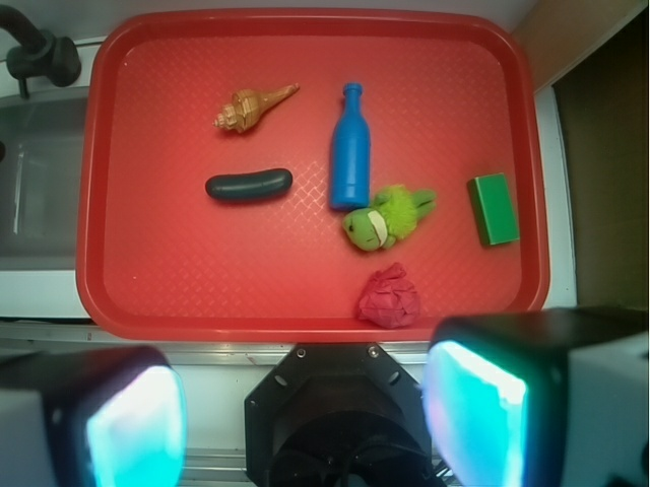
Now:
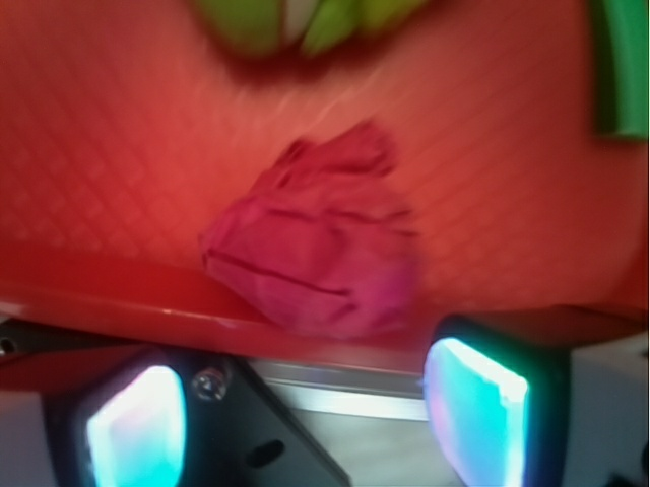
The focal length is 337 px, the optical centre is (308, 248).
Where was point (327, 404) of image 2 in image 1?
[404, 360]
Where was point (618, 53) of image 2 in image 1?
[483, 212]
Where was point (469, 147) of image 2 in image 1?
[433, 260]
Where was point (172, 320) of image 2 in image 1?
[350, 332]
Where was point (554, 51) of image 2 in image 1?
[457, 219]
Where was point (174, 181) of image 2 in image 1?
[337, 290]
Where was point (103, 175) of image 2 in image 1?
[314, 291]
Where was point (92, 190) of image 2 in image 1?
[311, 297]
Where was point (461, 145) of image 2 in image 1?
[430, 260]
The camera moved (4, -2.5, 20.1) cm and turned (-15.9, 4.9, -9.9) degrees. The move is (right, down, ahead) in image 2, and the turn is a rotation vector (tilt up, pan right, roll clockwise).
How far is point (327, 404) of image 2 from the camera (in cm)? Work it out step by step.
Same point in image 1: (404, 360)
Lens distortion: small
Corrected for the turn = (404, 360) rotated by (15.9, -4.9, 9.9) degrees = (358, 273)
Parallax in y = 273 - 404 = -131 px
Pixels from centre = 273 - 248 = 25 px
Depth = (focal length * move down - pixels from centre * move ahead) / parallax = (337 * (-2.5) - 25 * 20.1) / (-131) = (-842.5 - 502.5) / (-131) = -1345 / (-131) = 10.3 cm
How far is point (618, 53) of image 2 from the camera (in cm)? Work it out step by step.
Same point in image 1: (483, 212)
Lens distortion: too large to triangulate
Depth by eye ≈ 9.8 cm
